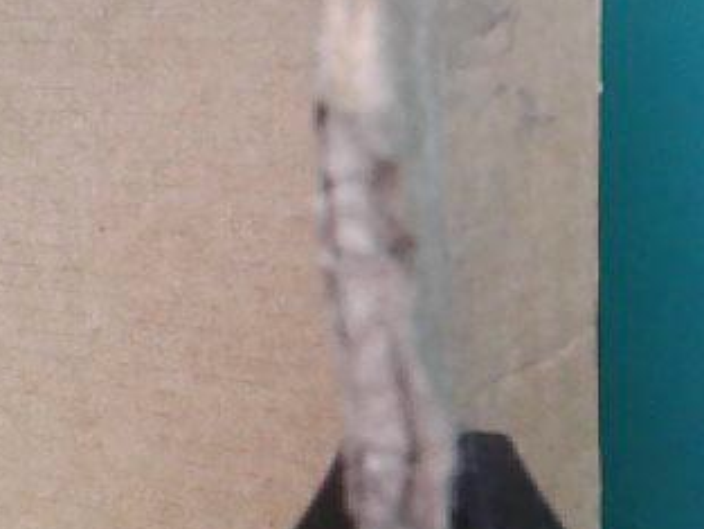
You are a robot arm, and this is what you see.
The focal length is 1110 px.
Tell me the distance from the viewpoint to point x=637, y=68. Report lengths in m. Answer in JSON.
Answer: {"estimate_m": 0.234}
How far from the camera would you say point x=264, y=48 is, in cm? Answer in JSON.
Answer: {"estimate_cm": 18.3}
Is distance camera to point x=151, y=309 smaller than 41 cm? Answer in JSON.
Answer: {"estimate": true}
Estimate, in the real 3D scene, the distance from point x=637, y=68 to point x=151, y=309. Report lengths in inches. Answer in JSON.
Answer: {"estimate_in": 4.5}
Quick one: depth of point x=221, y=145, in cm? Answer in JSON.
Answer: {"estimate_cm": 19.0}
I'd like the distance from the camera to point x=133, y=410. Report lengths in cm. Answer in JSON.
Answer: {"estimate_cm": 21.0}
